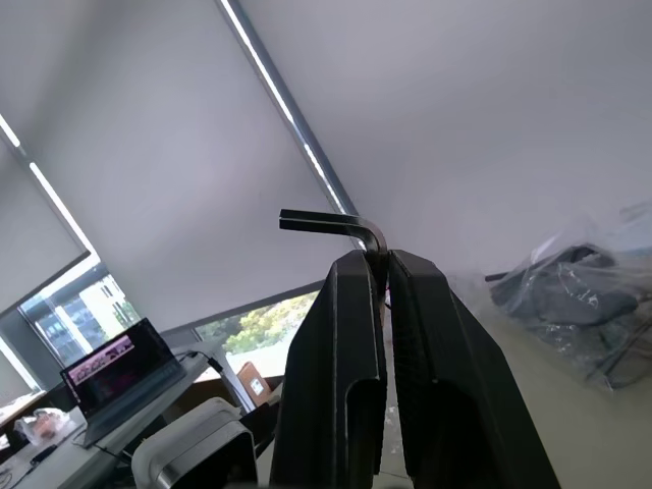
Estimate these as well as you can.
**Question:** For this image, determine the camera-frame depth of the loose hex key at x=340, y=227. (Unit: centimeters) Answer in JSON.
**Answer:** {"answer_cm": 10.2}

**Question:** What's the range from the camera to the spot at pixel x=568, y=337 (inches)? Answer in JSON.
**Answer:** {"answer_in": 17.1}

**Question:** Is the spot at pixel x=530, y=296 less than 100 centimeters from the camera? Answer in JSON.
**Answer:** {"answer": true}

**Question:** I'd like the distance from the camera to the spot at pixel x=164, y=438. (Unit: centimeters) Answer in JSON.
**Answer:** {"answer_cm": 16.6}

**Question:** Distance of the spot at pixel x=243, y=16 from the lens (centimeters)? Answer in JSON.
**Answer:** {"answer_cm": 83.3}

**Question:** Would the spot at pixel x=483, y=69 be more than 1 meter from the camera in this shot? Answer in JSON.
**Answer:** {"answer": false}

